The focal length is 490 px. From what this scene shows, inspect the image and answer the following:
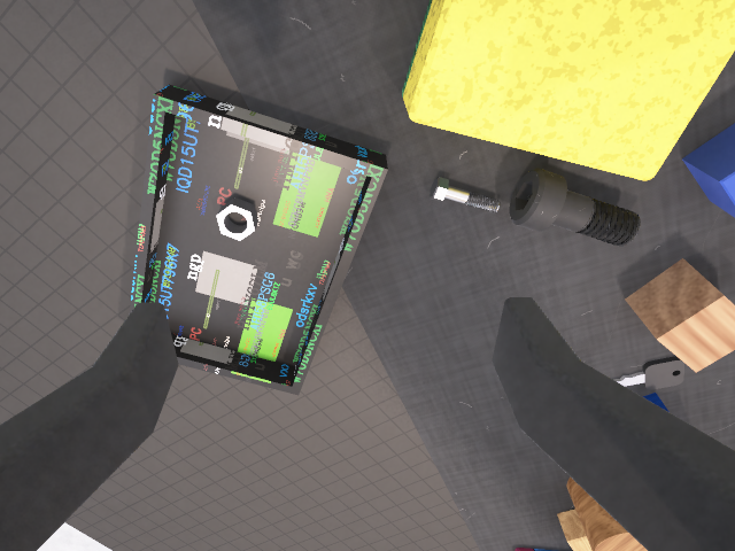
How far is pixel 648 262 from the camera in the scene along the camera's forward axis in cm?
24.7

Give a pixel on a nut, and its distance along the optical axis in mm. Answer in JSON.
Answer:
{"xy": [232, 227], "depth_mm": 224}

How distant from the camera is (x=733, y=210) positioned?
21.0cm

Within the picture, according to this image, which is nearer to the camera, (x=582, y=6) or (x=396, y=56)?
(x=582, y=6)

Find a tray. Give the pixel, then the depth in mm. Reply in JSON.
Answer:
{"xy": [265, 272], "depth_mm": 242}

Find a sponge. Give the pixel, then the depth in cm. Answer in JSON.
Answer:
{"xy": [573, 74], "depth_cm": 16.5}

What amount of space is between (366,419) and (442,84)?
209mm

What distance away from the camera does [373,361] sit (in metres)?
0.28

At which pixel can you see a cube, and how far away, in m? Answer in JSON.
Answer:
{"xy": [691, 316], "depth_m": 0.226}

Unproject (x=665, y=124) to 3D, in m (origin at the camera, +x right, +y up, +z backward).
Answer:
(0.100, 0.051, -0.175)

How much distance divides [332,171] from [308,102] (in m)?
0.03

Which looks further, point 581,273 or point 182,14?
point 581,273

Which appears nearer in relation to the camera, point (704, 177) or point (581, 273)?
point (704, 177)

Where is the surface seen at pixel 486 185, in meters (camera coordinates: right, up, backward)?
(0.052, 0.040, -0.224)

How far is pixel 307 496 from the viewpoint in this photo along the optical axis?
1.141 ft

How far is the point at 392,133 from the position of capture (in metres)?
0.21

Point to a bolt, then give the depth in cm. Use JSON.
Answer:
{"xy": [461, 195], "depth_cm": 21.8}

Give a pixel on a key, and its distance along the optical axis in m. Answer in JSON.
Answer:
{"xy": [657, 374], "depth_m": 0.282}

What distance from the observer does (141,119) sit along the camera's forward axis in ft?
0.67

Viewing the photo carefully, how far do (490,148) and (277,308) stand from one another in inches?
5.08

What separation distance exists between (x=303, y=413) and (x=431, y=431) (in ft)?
0.26

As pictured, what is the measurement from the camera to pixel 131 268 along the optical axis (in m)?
0.24

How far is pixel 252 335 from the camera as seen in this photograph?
0.26 meters
